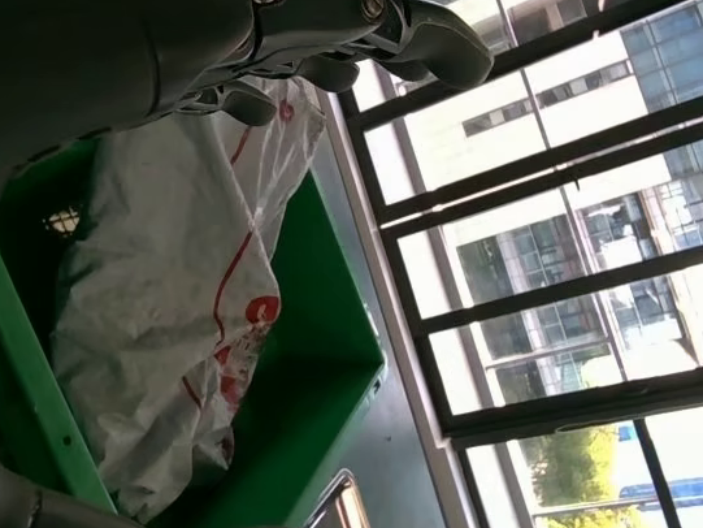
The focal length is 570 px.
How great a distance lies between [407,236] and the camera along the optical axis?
9.742 ft

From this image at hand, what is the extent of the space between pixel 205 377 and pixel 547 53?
271.6cm

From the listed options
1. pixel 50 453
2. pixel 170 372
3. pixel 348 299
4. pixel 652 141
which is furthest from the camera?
pixel 652 141

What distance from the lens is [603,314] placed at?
2.65 metres

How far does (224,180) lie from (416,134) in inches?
106.16

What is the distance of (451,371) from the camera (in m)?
2.94

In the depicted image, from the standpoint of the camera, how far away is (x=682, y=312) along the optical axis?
99.42 inches

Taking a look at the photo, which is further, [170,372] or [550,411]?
[550,411]

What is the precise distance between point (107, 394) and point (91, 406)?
0.033ft

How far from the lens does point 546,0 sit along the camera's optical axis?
264.1cm

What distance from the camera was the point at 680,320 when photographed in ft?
8.30

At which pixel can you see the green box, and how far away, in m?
(320, 364), 0.596 m

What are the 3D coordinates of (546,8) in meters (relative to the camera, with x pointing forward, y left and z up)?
(2.644, -0.923, 1.210)

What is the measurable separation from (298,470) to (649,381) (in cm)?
260.3

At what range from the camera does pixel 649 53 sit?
2.51 metres

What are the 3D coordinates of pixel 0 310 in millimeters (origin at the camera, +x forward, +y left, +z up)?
(226, 143, -19)

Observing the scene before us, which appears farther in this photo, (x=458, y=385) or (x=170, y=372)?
(x=458, y=385)

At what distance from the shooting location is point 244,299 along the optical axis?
0.40 metres
